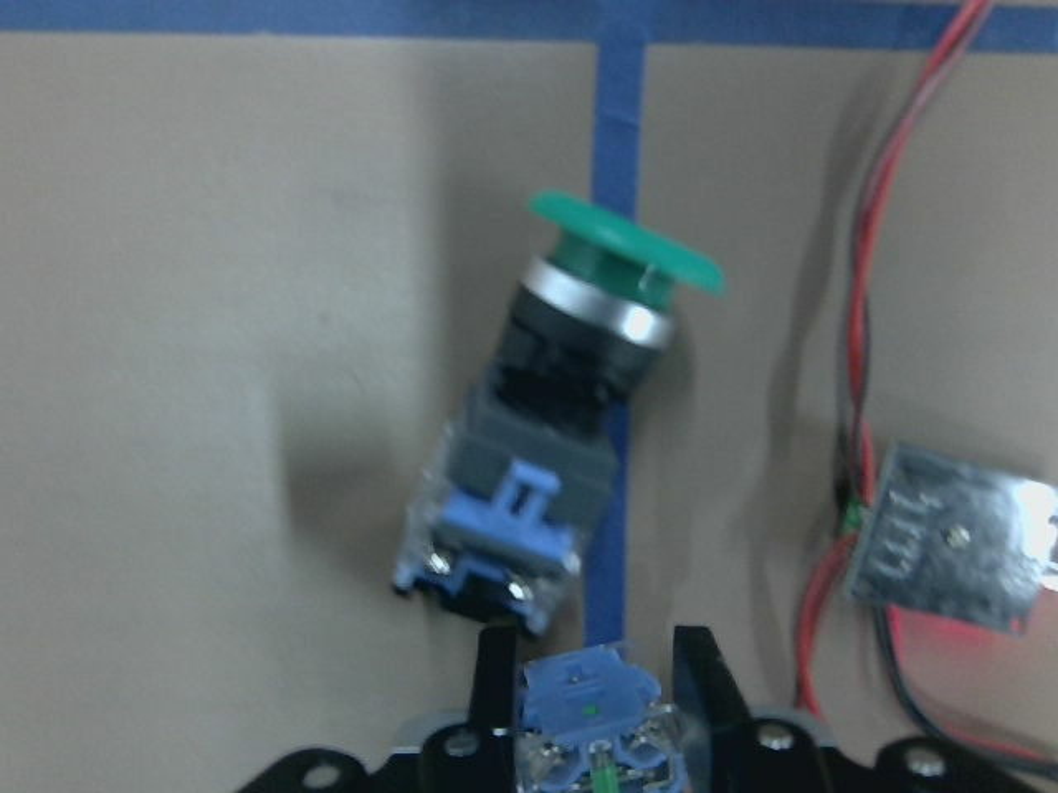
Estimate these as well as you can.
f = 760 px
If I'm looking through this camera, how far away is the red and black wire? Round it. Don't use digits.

Seventeen centimetres

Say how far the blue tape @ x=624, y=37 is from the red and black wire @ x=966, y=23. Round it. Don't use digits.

Eight centimetres

